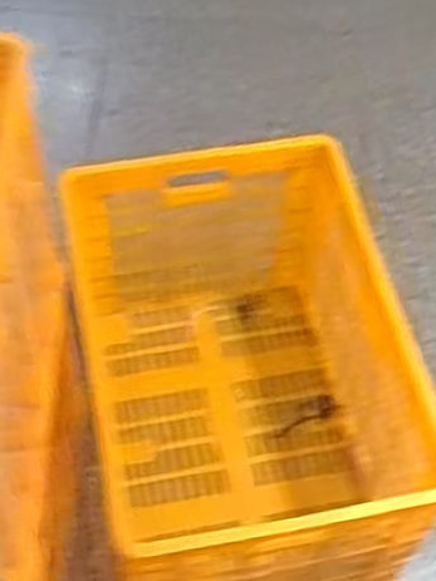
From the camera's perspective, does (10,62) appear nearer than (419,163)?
Yes

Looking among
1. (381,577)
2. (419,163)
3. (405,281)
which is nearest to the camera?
(381,577)

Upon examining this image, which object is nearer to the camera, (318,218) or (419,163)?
(318,218)

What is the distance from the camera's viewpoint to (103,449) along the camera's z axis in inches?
58.63

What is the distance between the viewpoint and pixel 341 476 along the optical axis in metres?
1.461

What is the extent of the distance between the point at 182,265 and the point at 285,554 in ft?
2.049

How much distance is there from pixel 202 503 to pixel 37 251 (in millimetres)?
596

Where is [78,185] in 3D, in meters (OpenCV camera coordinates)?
(-0.213, -0.160, 1.378)

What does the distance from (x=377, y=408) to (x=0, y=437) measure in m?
0.701

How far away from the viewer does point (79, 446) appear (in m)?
1.446

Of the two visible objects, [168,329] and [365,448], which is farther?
[168,329]

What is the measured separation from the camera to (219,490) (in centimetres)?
145.0

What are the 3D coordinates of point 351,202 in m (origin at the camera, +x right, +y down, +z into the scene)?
(0.222, -0.145, 1.507)

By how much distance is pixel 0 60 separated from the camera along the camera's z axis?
978mm

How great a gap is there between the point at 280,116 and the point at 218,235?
479 millimetres

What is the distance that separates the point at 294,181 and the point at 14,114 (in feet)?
1.849

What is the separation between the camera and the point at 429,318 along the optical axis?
65.77 inches

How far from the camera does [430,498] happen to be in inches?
42.84

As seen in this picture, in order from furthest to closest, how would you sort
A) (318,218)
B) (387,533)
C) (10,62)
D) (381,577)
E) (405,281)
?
(405,281) → (318,218) → (381,577) → (387,533) → (10,62)

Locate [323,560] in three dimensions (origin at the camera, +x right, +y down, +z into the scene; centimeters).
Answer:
(14.7, 37.5, 121.7)

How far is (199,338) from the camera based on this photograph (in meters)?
1.609

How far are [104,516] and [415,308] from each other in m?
0.693

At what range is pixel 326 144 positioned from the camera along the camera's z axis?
1.402 metres
